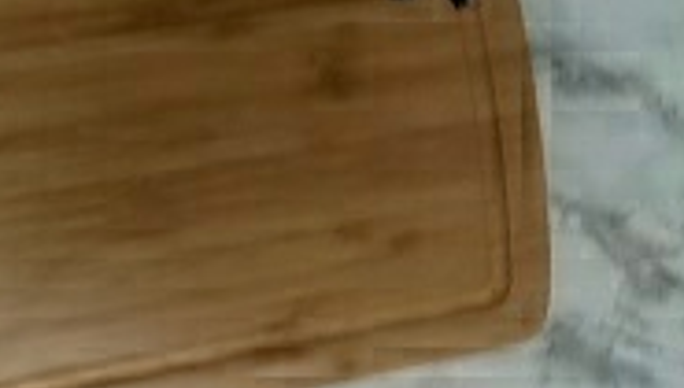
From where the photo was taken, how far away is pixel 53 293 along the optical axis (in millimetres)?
383

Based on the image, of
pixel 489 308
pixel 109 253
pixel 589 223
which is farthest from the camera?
pixel 589 223

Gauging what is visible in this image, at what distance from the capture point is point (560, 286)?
17.68 inches

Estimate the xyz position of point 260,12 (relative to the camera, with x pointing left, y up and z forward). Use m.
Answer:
(0.030, 0.067, 0.418)

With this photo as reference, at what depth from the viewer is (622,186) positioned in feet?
1.52

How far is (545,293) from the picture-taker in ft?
1.40

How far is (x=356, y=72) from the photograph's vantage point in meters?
0.42

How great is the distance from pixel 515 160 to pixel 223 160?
0.360 ft

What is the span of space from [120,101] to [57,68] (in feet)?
0.08

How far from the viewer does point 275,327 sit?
40.0 centimetres

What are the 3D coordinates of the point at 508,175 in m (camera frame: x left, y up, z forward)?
(-0.061, 0.007, 0.430)

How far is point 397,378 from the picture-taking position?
42.6 cm

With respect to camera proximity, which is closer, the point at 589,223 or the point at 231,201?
the point at 231,201

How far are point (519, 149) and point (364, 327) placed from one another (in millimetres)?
90

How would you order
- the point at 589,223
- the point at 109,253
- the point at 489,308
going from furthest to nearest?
the point at 589,223 > the point at 489,308 > the point at 109,253

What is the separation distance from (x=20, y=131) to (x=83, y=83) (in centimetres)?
2.8

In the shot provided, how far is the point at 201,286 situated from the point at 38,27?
0.11 meters

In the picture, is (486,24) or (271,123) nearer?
(271,123)

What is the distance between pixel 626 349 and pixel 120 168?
207 mm

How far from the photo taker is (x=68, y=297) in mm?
384

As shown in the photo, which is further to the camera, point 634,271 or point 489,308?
point 634,271

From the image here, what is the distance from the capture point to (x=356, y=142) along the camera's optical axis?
418 mm

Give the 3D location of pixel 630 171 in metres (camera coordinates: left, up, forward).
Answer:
(-0.113, 0.009, 0.464)
